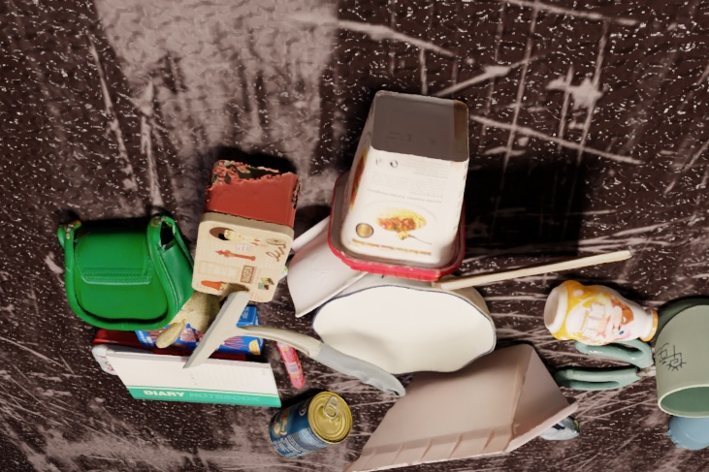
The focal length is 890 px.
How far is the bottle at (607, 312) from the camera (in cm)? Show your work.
Endpoints: (544, 306), (657, 324)
Actual size ≈ 11.9 cm
Apparent size = √((657 - 544)² + (324 - 306)²) = 114 px
Distance from the camera = focal length × actual size / apparent size = 890 × 11.9 / 114 = 92.9 cm
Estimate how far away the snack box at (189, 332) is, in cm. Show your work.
Endpoints: (141, 345), (259, 319)
Actual size ≈ 14.8 cm
Apparent size = √((259 - 141)² + (345 - 319)²) = 121 px
Distance from the camera = focal length × actual size / apparent size = 890 × 14.8 / 121 = 108.9 cm
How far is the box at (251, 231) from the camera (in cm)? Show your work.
Endpoints: (249, 165), (224, 296)
Actual size ≈ 12.9 cm
Apparent size = √((249 - 224)² + (296 - 165)²) = 133 px
Distance from the camera = focal length × actual size / apparent size = 890 × 12.9 / 133 = 86.3 cm
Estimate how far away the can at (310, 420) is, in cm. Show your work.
Endpoints: (270, 440), (350, 409)
Actual size ≈ 12.4 cm
Apparent size = √((350 - 270)² + (440 - 409)²) = 86 px
Distance from the camera = focal length × actual size / apparent size = 890 × 12.4 / 86 = 128.3 cm
